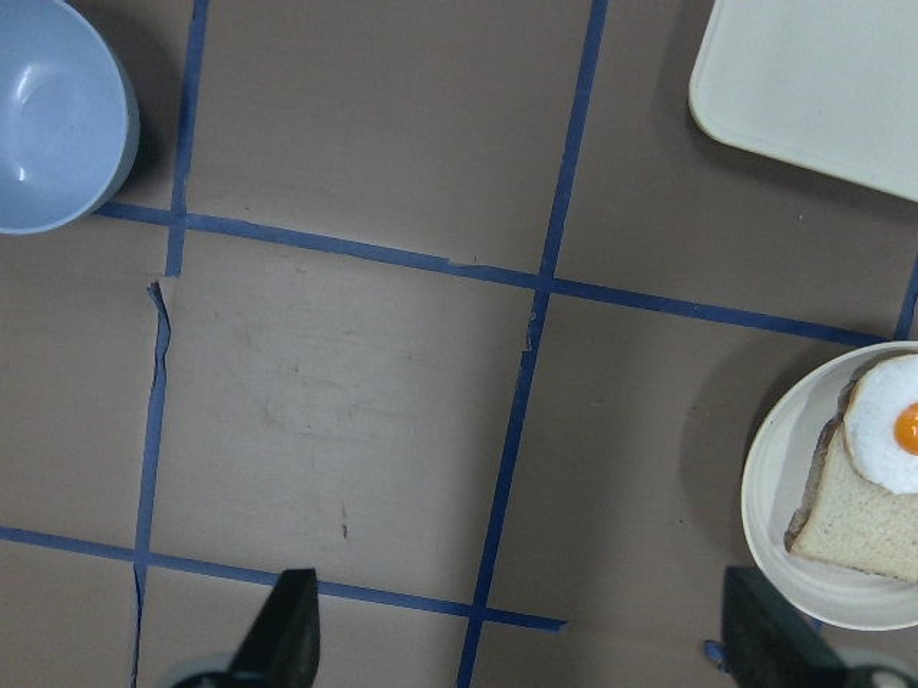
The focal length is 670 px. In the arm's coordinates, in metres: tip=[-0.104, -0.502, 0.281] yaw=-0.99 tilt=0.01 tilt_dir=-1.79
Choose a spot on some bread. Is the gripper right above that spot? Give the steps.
Bread: pixel (852, 523)
Spot straight below the gripper: (480, 379)
Offset right in the picture ~ 0.248 m
Offset up in the picture ~ -0.100 m
Picture right, in the arm's axes = (cos(yaw), sin(yaw)) = (cos(-0.99), sin(-0.99)) = (0.549, -0.836)
Picture up, in the arm's axes = (-sin(yaw), cos(yaw)) = (0.836, 0.549)
Move = offset right * picture right + offset up * picture up = 0.248 * (0.549, -0.836) + (-0.100) * (0.836, 0.549) = (0.053, -0.262) m
Target = tip + move = (-0.104, -0.502) + (0.053, -0.262) = (-0.051, -0.764) m
Distance to move = sqrt(0.053**2 + (-0.262)**2) = 0.267 m
Lined up (within 0.02 m)? 0.267 >= 0.02, so no
